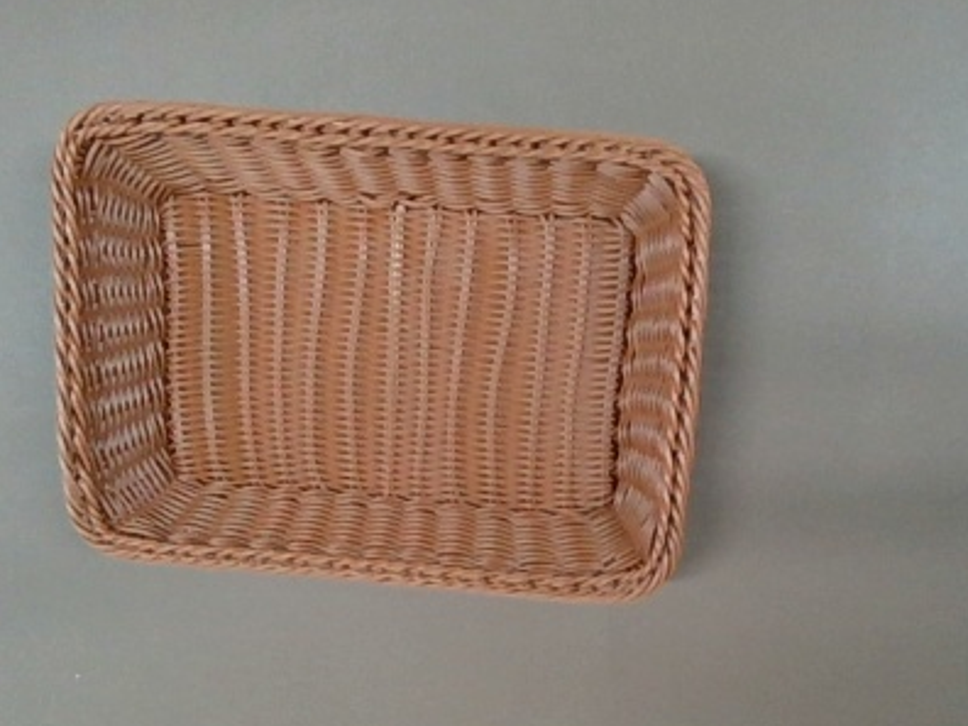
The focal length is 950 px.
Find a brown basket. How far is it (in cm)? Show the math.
Pixel: (367, 348)
Edges: (57, 327), (698, 375)
Span in pixels = √((698 − 57)² + (375 − 327)²) = 643 px
Actual span ≈ 34.6 cm
Distance from the camera = focal length × actual span / span in pixels = 950 × 34.6 / 643 = 51.1 cm
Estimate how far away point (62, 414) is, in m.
0.518
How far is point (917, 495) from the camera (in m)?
0.566
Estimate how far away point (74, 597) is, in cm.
60.0
